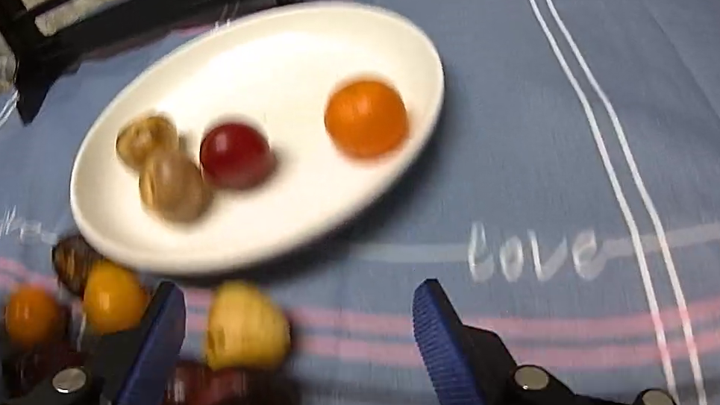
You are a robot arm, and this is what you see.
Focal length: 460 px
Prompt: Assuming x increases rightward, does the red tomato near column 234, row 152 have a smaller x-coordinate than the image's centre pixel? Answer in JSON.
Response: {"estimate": "yes"}

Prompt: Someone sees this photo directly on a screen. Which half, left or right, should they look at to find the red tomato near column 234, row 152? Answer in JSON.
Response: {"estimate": "left"}

